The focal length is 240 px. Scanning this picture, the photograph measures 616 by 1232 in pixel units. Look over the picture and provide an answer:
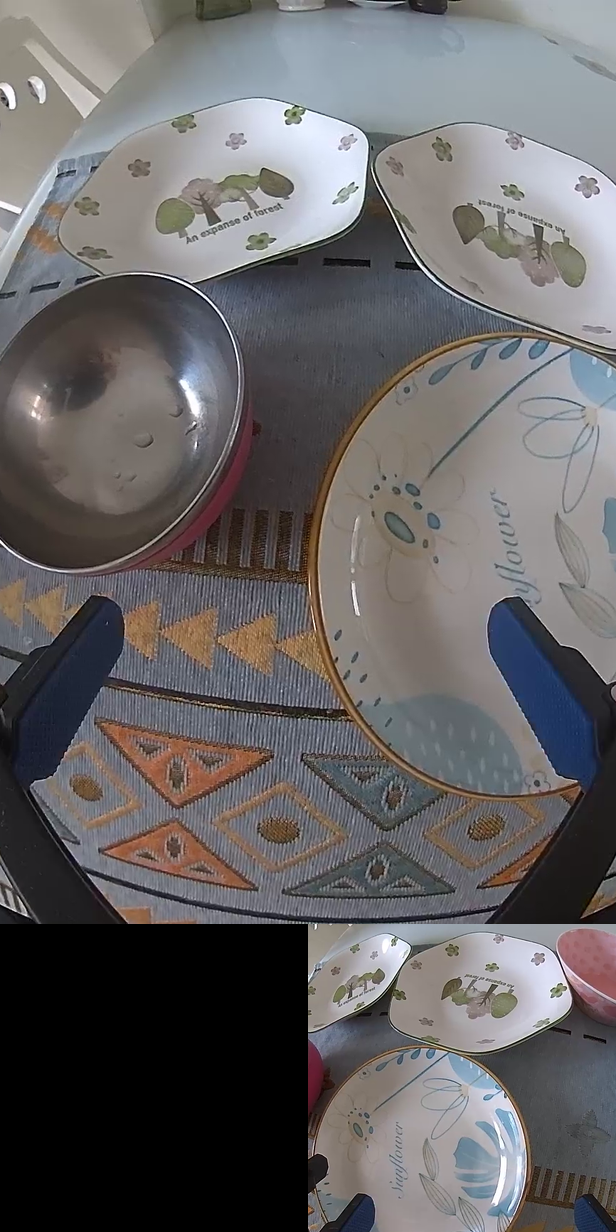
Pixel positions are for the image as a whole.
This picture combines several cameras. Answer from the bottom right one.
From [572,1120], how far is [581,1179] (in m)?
0.047

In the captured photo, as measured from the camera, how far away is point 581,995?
7.56 inches

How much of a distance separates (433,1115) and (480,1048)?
6.7 cm

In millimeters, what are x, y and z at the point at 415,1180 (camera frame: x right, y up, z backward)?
(-38, -81, -176)

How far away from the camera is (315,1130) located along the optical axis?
218mm

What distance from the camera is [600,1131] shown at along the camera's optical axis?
166 millimetres

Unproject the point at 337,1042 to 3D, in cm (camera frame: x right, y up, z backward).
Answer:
(-15.2, 5.0, -26.5)

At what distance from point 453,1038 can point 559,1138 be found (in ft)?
0.424

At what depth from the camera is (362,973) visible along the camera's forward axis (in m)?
0.317

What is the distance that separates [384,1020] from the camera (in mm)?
260

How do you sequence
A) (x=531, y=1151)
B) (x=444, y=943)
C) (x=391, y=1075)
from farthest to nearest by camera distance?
(x=444, y=943) > (x=391, y=1075) > (x=531, y=1151)

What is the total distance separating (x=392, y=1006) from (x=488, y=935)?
14.8 cm

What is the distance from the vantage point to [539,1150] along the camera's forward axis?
0.172m

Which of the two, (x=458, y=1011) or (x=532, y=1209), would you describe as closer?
(x=532, y=1209)

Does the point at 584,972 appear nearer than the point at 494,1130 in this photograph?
No

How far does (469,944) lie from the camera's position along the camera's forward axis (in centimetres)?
26.7

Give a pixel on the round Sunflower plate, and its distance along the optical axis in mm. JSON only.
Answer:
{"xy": [420, 1160], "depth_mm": 182}

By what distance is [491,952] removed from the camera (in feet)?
0.876
